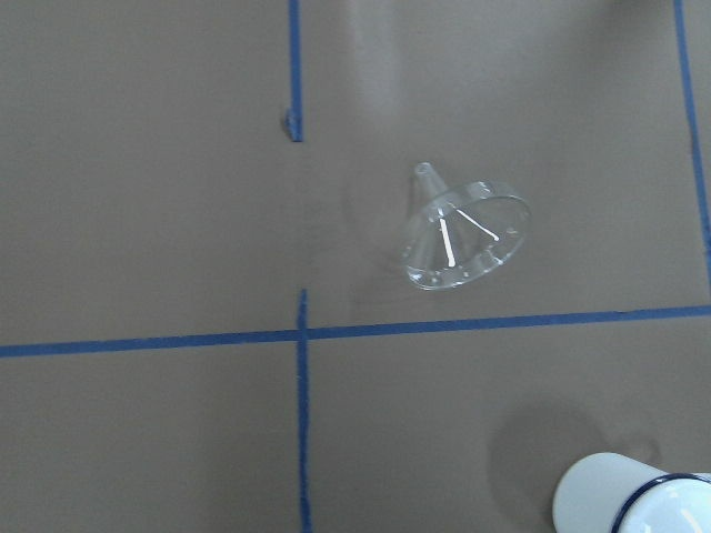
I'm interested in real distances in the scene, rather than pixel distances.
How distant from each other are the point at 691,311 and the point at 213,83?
1.485ft

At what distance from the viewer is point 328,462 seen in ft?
1.336

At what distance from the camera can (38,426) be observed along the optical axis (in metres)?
0.386

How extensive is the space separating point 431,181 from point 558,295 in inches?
5.74

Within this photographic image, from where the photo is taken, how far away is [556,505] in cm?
41.2

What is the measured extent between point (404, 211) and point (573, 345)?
0.184 m

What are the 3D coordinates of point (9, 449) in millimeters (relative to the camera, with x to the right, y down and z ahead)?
(-258, 135, 383)

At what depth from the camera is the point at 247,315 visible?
0.408m

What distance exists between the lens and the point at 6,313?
1.275 feet

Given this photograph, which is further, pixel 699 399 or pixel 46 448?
pixel 699 399

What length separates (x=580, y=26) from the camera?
46.2 centimetres

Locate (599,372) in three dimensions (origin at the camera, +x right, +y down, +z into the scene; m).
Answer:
(0.208, 0.089, 0.439)

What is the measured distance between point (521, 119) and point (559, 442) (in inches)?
10.91

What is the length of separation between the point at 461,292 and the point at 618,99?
22.7 cm

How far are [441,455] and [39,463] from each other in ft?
1.012

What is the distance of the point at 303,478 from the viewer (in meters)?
0.404

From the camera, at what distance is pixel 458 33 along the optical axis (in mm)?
448

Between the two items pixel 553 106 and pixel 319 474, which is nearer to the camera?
pixel 319 474

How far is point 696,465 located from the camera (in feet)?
1.453

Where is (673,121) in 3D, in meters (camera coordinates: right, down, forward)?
(0.288, -0.133, 0.465)

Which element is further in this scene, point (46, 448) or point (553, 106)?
point (553, 106)
